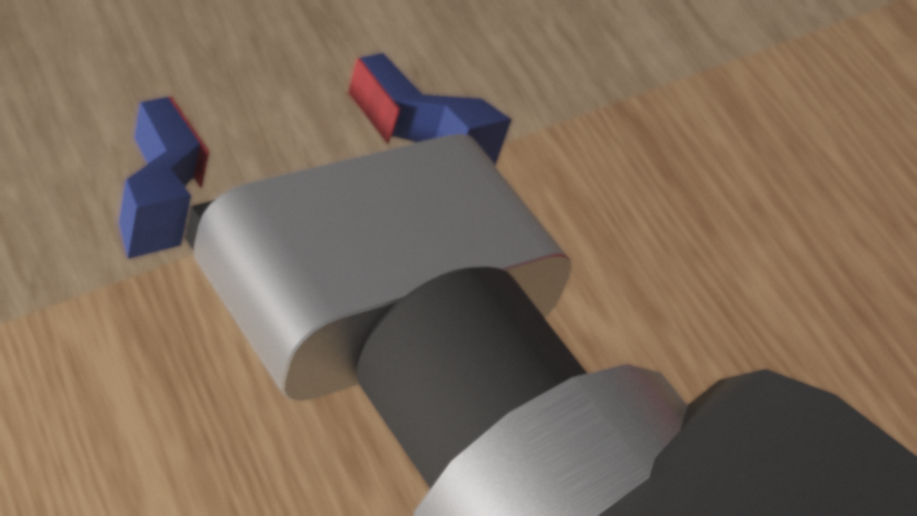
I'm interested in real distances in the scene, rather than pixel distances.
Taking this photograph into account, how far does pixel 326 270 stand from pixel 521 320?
55mm

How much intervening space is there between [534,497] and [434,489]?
0.096 ft

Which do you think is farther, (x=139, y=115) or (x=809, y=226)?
(x=809, y=226)

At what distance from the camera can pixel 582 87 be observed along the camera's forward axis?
2252 millimetres

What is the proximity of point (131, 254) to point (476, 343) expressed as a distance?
0.352ft

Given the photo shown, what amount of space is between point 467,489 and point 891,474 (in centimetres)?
10.2

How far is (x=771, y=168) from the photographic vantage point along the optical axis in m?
1.033

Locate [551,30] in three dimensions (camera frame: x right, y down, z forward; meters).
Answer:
(0.119, -0.292, 2.326)

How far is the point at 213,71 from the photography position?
2.327m

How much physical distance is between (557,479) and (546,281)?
103 mm

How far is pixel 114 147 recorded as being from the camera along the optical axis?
7.383ft

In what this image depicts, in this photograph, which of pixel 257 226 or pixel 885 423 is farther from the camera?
pixel 885 423

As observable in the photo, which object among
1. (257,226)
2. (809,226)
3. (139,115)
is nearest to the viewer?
(257,226)

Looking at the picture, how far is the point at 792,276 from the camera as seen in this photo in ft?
3.214

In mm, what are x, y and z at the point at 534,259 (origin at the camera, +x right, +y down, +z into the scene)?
(22, 0, 518)

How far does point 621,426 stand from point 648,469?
0.014 metres

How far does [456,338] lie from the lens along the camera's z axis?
479mm

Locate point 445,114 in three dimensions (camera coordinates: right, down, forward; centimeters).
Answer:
(-0.4, -4.5, 57.0)

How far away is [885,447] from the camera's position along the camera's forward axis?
0.427 m

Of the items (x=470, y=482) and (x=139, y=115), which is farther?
(x=139, y=115)

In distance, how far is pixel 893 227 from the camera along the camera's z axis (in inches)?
39.23

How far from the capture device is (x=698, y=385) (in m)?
0.937

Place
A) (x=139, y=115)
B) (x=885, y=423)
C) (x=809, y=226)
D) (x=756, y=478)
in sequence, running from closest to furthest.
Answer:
(x=756, y=478) < (x=139, y=115) < (x=885, y=423) < (x=809, y=226)
